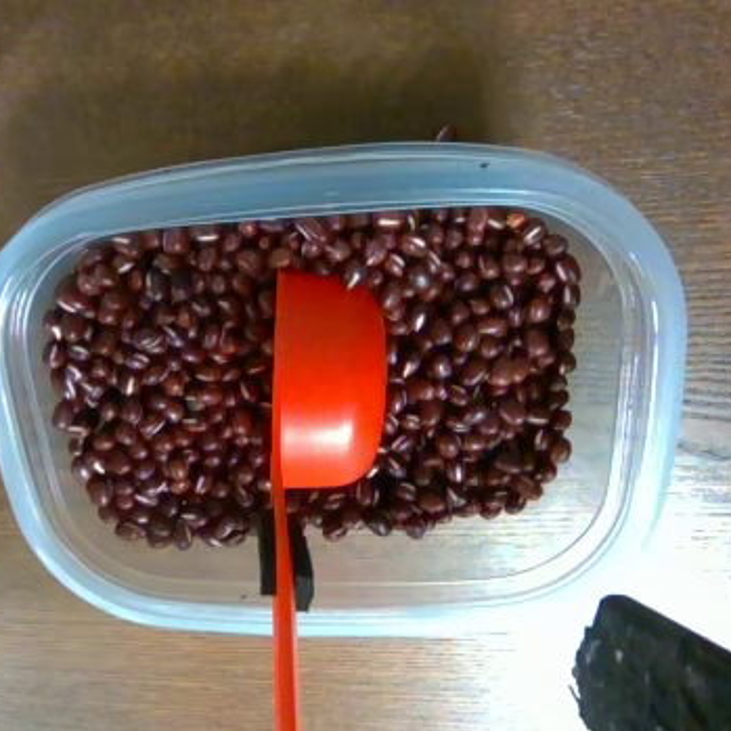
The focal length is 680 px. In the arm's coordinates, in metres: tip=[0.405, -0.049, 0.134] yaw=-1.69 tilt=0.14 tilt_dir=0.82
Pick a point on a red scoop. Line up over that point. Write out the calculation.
Red scoop: at (323, 399)
Where the gripper would land: (302, 414)
Offset right in the picture ≈ 0.006 m
Offset up in the picture ≈ 0.004 m
Picture right, in the arm's axes = (cos(yaw), sin(yaw)) = (cos(-1.69), sin(-1.69)) = (-0.119, -0.993)
Picture up, in the arm's axes = (-sin(yaw), cos(yaw)) = (0.993, -0.119)
Move = offset right · picture right + offset up · picture up = 0.006 · (-0.119, -0.993) + 0.004 · (0.993, -0.119) = (0.003, -0.006) m
Target = tip + move = (0.405, -0.049) + (0.003, -0.006) = (0.408, -0.055) m
Distance to move = √(0.003² + (-0.006)²) = 0.007 m
Lined up already (within 0.02 m)? 0.007 < 0.02, so yes
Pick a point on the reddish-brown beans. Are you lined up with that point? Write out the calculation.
Reddish-brown beans: at (168, 399)
Where the gripper would land: (302, 414)
Offset right in the picture ≈ -0.036 m
Offset up in the picture ≈ -0.002 m
Picture right, in the arm's axes = (cos(yaw), sin(yaw)) = (cos(-1.69), sin(-1.69)) = (-0.119, -0.993)
Picture up, in the arm's axes = (-sin(yaw), cos(yaw)) = (0.993, -0.119)
Move = offset right · picture right + offset up · picture up = -0.036 · (-0.119, -0.993) + (-0.002) · (0.993, -0.119) = (0.002, 0.036) m
Target = tip + move = (0.405, -0.049) + (0.002, 0.036) = (0.407, -0.013) m
Distance to move = √(0.002² + 0.036²) = 0.036 m
Lined up (within 0.02 m)? 0.036 ≥ 0.02, so no
